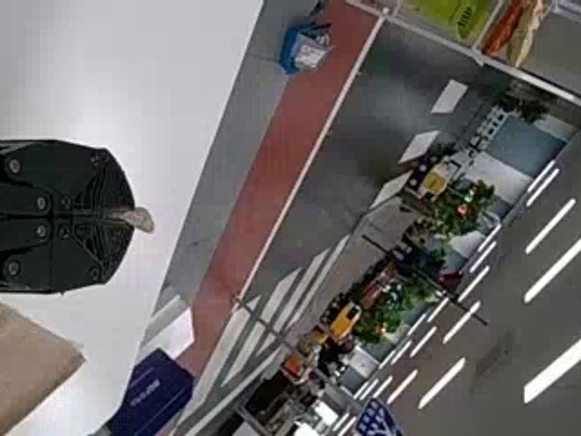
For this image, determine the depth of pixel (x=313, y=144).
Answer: Somewhere near 323.5 cm.
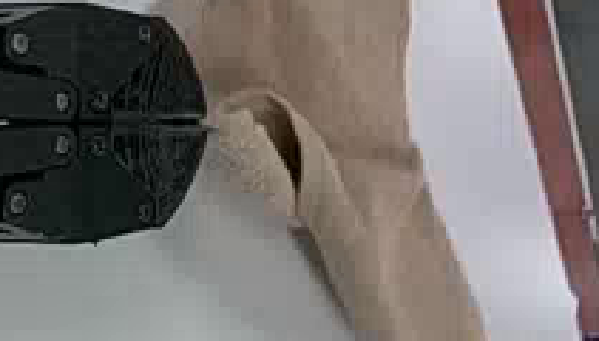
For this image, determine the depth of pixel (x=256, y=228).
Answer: Somewhere near 32.1 cm.
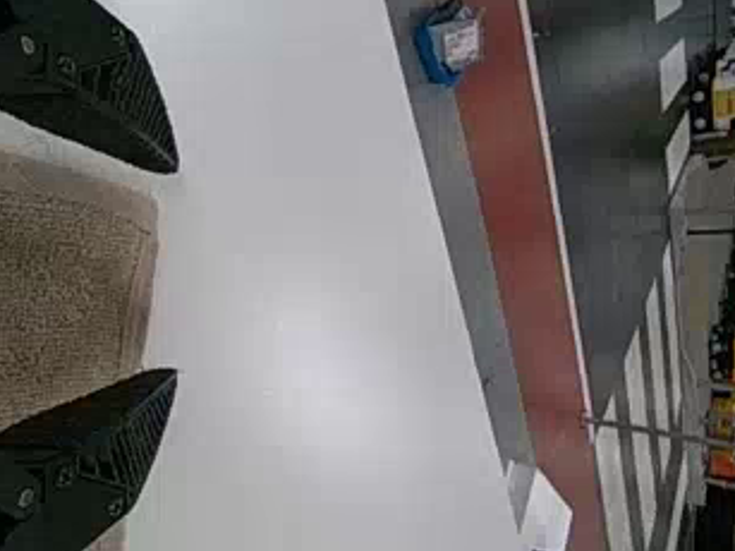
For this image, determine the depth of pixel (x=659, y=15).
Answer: Somewhere near 535.4 cm.
